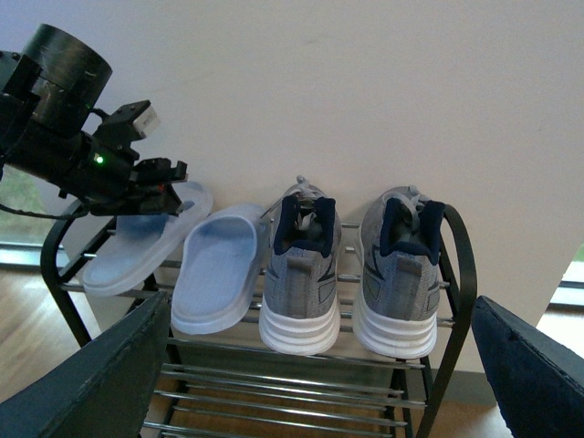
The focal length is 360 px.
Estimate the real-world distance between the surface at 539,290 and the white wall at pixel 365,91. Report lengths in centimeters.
around 44.9 cm

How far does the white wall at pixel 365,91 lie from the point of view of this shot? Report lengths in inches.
around 19.1 in

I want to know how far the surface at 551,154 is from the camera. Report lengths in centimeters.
around 49.5 cm

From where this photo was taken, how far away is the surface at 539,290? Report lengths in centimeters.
around 60.9 cm

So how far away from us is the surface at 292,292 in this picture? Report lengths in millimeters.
around 371 mm

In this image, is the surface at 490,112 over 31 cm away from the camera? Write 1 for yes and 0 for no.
1

